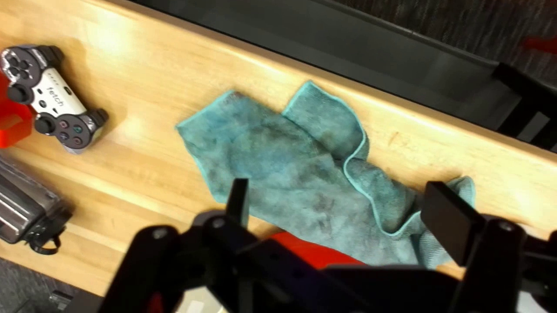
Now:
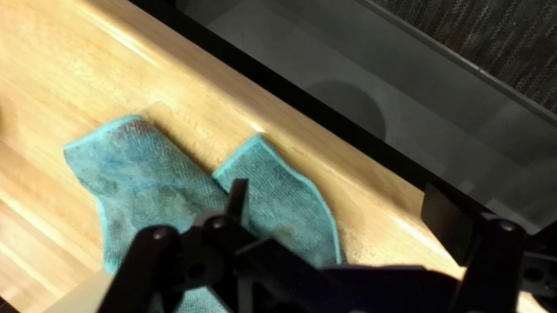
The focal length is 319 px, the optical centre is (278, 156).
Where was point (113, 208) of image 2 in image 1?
[209, 161]
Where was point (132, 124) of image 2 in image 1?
[233, 94]
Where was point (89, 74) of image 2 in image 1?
[192, 74]
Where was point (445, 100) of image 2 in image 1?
[392, 63]
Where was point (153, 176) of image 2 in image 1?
[247, 123]
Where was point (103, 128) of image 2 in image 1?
[214, 101]
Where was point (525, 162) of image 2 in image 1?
[463, 98]
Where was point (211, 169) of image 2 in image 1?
[279, 111]
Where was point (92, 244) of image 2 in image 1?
[187, 199]
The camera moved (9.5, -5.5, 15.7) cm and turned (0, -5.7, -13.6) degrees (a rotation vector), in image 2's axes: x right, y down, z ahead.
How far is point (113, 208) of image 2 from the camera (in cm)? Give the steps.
Same point in image 1: (209, 161)
Lens distortion: small
With the camera's turn undone = (209, 161) rotated by (0, 5.7, 13.6) degrees = (242, 149)
Disparity in x = 242 - 113 = 129 px
Pixels from centre = 242 - 278 = -36 px
Depth = (focal length * move right - pixels from centre * move ahead) / disparity = (319 * 9.5 - (-36) * 15.7) / 129 = (3030.5 - (-565.2)) / 129 = 3595.7 / 129 = 27.9 cm
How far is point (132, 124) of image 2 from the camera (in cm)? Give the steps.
Same point in image 1: (233, 94)
Lens distortion: small
With the camera's turn undone = (233, 94) rotated by (0, 5.7, 13.6) degrees = (280, 89)
Disparity in x = 280 - 132 = 148 px
Pixels from centre = 280 - 278 = 2 px
Depth = (focal length * move right - pixels from centre * move ahead) / disparity = (319 * 9.5 - 2 * 15.7) / 148 = (3030.5 - 31.4) / 148 = 2999.1 / 148 = 20.3 cm
